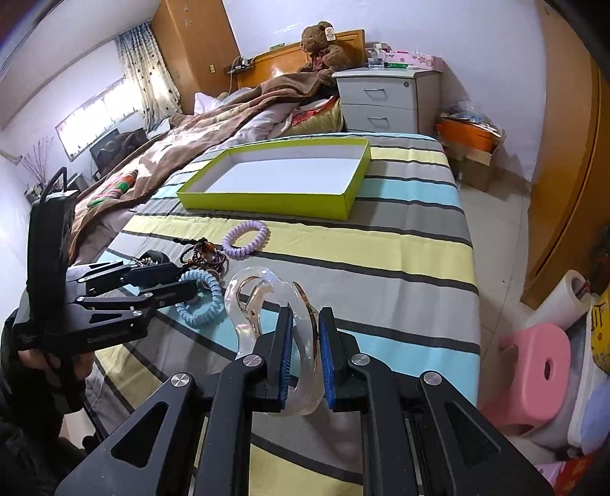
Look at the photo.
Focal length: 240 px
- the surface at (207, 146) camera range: 31.2 inches
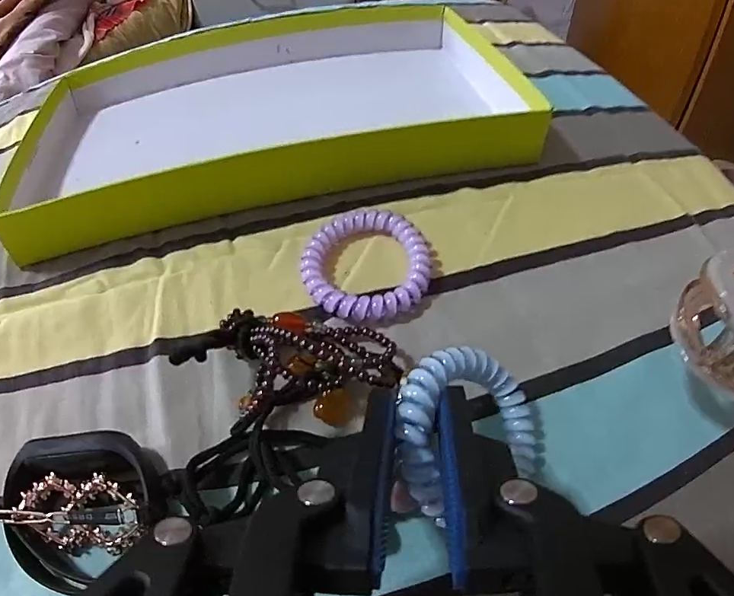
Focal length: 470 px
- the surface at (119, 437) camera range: 5.1 inches
